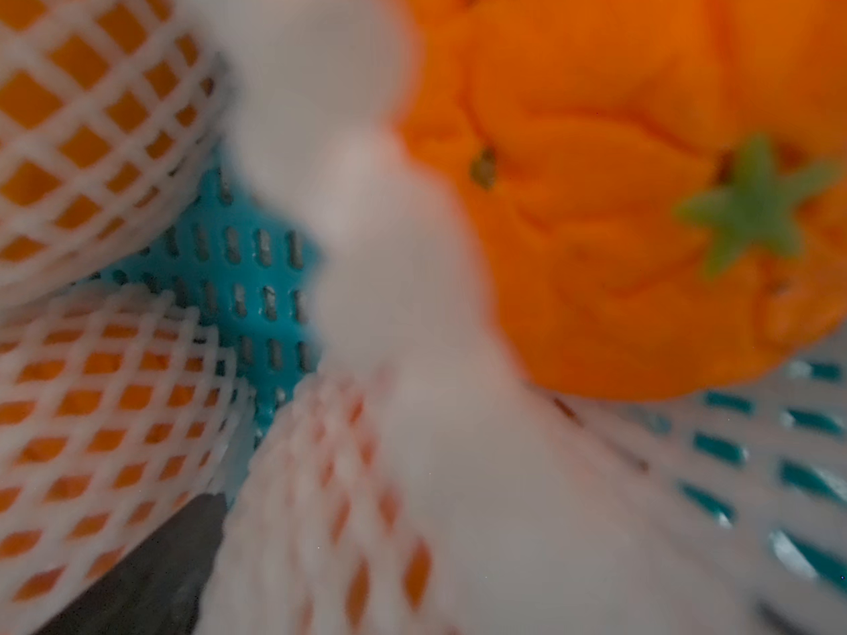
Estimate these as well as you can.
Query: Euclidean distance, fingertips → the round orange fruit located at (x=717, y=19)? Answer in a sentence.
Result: The straight-line distance between the gripper tips and the round orange fruit located at (x=717, y=19) is 9.3 cm.
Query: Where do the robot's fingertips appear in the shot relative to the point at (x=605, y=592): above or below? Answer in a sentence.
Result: In the shot, the robot's fingertips are above the point at (x=605, y=592).
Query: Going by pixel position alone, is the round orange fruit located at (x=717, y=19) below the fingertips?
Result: No.
